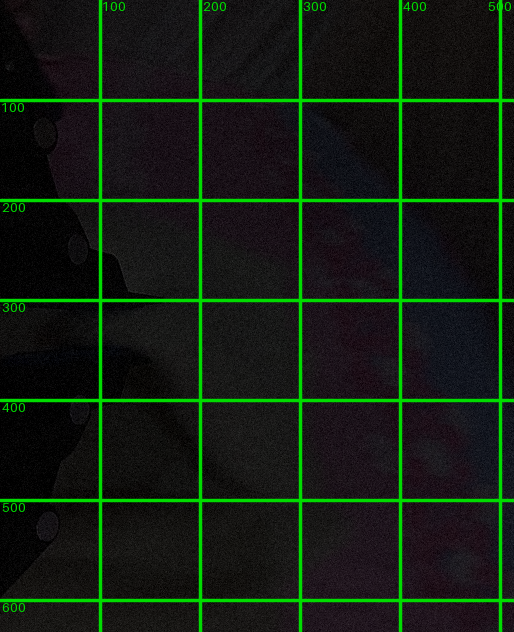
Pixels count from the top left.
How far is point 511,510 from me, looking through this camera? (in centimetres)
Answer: 28.0 cm.
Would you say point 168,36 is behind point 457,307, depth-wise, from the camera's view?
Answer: Yes.
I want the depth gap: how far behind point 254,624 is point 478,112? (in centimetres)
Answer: 34.6 cm.
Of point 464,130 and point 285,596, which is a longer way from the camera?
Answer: Point 464,130.
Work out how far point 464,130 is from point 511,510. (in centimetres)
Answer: 60.7 cm.
